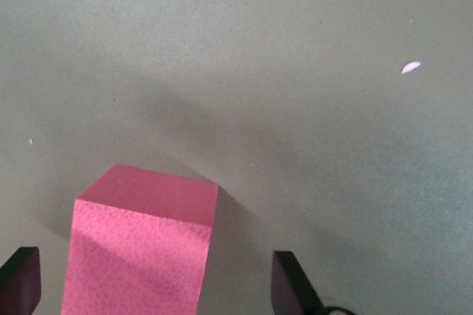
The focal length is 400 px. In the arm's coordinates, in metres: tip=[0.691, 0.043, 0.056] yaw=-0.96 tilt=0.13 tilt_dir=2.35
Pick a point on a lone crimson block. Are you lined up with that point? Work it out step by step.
Lone crimson block: pixel (143, 264)
Where the gripper would land: (158, 267)
Offset right in the picture ≈ -0.006 m
Offset up in the picture ≈ 0.002 m
Picture right, in the arm's axes = (cos(yaw), sin(yaw)) = (cos(-0.96), sin(-0.96)) = (0.574, -0.819)
Picture up, in the arm's axes = (-sin(yaw), cos(yaw)) = (0.819, 0.574)
Move = offset right · picture right + offset up · picture up = -0.006 · (0.574, -0.819) + 0.002 · (0.819, 0.574) = (-0.002, 0.006) m
Target = tip + move = (0.691, 0.043) + (-0.002, 0.006) = (0.689, 0.049) m
Distance to move = √((-0.002)² + 0.006²) = 0.006 m
Lined up (within 0.02 m)? 0.006 < 0.02, so yes
